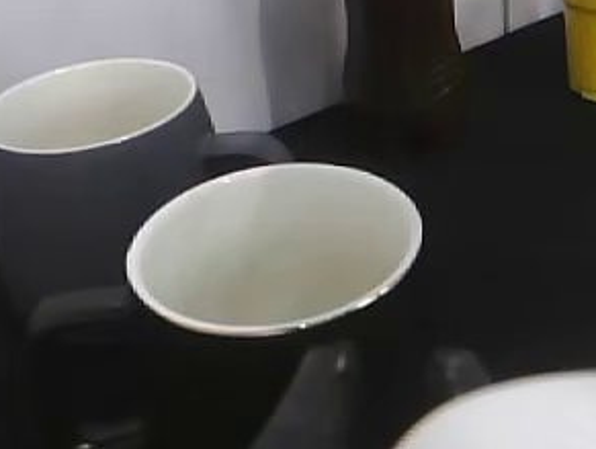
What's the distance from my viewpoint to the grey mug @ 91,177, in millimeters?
Around 339 mm.
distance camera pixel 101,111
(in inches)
Around 16 in.
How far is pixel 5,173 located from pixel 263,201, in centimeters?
Around 10 cm.
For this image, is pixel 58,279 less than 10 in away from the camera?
No.
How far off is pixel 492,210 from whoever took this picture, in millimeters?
Around 421 mm.
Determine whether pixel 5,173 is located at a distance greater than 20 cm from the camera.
Yes.
